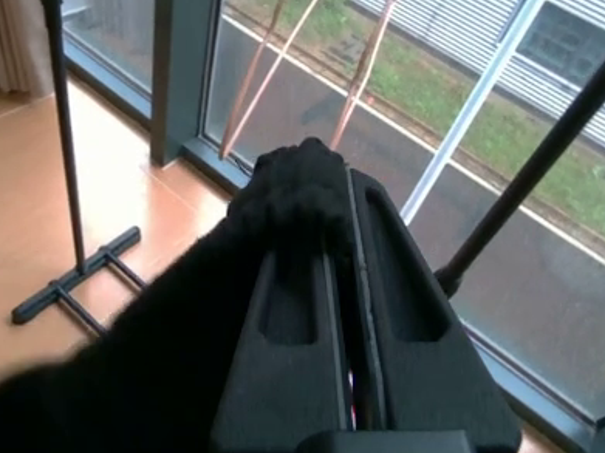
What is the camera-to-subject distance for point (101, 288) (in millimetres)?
1349

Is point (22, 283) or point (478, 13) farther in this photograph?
point (22, 283)

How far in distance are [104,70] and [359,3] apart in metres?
1.055

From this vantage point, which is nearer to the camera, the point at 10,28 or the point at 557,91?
the point at 557,91

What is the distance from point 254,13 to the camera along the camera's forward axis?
1.267 m

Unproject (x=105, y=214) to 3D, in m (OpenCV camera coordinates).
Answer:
(-0.585, -0.038, 1.483)

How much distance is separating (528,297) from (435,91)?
0.551m

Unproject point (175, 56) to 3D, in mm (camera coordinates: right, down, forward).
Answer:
(-349, -470, 1357)

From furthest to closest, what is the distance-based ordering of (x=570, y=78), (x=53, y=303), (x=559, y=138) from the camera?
(x=53, y=303)
(x=570, y=78)
(x=559, y=138)

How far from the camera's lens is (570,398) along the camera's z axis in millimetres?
1323

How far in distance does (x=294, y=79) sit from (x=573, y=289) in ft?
2.756

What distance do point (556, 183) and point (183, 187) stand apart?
106.6 centimetres

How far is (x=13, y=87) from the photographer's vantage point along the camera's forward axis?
164.1 centimetres

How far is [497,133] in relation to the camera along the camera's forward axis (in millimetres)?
1047

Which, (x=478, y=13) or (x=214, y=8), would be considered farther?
(x=214, y=8)

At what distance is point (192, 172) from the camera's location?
1645 millimetres

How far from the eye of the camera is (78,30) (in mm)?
1748

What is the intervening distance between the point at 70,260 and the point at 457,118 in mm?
1075

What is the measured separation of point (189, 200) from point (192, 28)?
0.514m

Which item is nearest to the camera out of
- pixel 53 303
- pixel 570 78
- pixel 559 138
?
pixel 559 138

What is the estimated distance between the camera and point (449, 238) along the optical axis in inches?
50.08

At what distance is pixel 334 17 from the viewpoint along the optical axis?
44.47 inches

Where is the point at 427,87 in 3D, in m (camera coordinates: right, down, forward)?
(0.273, -0.304, 1.083)
